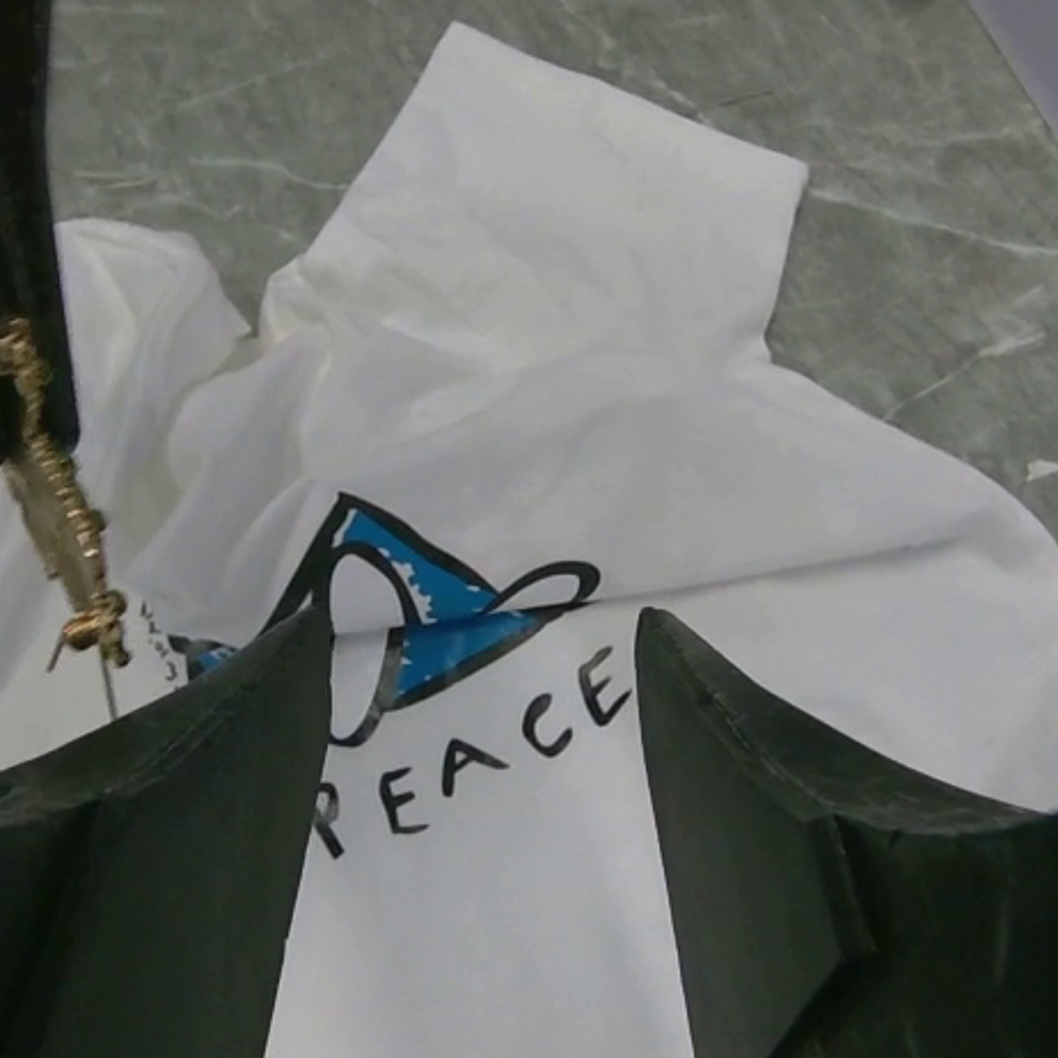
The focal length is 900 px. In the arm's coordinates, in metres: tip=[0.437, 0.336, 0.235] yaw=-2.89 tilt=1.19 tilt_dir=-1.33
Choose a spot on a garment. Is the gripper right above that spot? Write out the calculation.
Garment: at (678, 431)
Spot straight below the gripper: (491, 736)
Gap right in the image ≈ 0.073 m
Gap up in the image ≈ 0.116 m
Image right, in the arm's axes = (cos(yaw), sin(yaw)) = (cos(-2.89), sin(-2.89)) = (-0.969, -0.249)
Image up, in the arm's axes = (-sin(yaw), cos(yaw)) = (0.249, -0.969)
Move = gap right × image right + gap up × image up = 0.073 × (-0.969, -0.249) + 0.116 × (0.249, -0.969) = (-0.042, -0.131) m
Target = tip + move = (0.437, 0.336) + (-0.042, -0.131) = (0.395, 0.205) m
Distance to move = √((-0.042)² + (-0.131)²) = 0.138 m
Lined up (within 0.02 m)? 0.138 ≥ 0.02, so no
